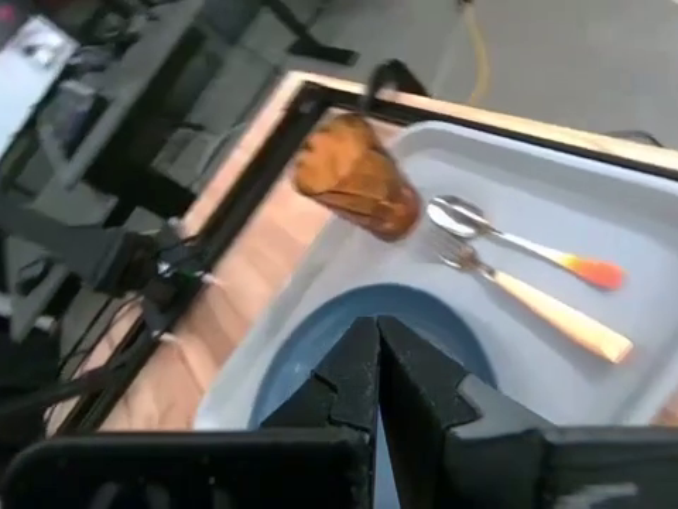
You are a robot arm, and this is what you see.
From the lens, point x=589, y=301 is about 33 centimetres away.
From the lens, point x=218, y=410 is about 51 centimetres away.
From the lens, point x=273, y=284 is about 58 centimetres away.
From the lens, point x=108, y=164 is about 93 centimetres away.
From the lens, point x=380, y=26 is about 248 centimetres away.
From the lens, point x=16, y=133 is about 270 centimetres away.
